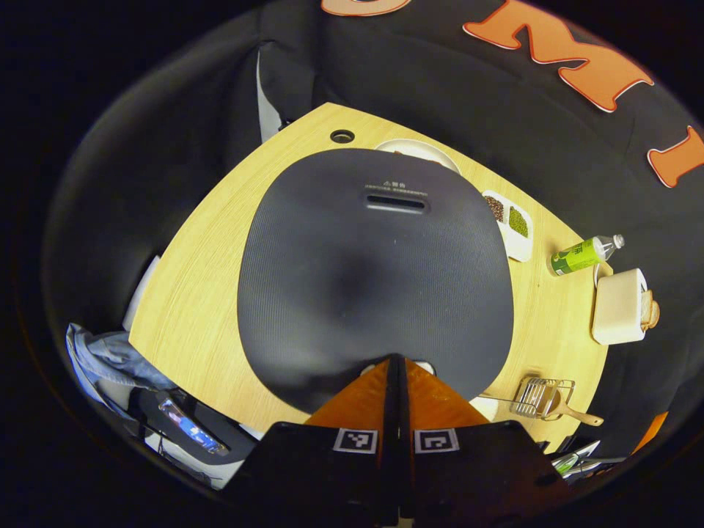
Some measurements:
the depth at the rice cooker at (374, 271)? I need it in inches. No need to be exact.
about 6 inches
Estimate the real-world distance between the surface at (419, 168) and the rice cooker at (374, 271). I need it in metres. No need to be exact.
about 0.12 metres
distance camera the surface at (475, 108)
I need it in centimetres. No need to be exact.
about 38 centimetres
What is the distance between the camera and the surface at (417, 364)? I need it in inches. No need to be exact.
about 5 inches
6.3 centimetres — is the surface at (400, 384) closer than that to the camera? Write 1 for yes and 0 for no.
0
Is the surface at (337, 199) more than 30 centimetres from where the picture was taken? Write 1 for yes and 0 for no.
0
